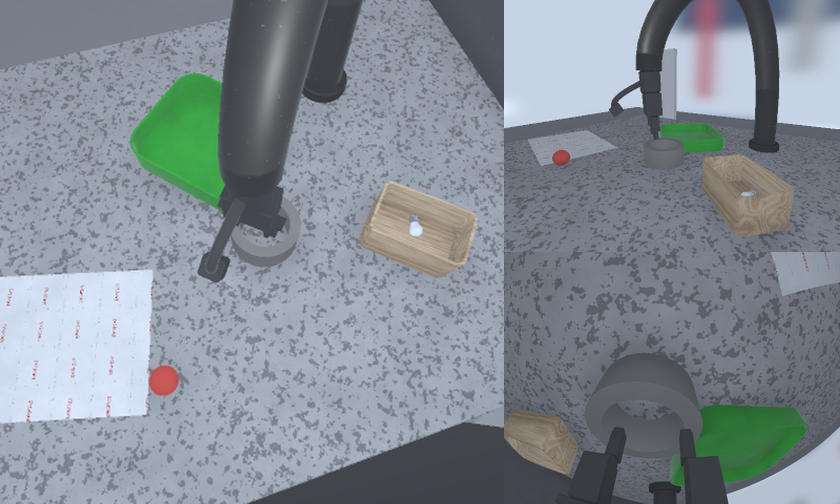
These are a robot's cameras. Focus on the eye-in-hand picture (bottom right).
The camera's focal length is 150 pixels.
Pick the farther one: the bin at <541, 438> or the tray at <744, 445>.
tray
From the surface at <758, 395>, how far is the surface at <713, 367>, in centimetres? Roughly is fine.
8
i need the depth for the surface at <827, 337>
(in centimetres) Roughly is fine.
13
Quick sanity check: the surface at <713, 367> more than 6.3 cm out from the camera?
Yes
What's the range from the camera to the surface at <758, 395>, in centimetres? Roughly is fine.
17
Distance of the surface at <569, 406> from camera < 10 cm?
No
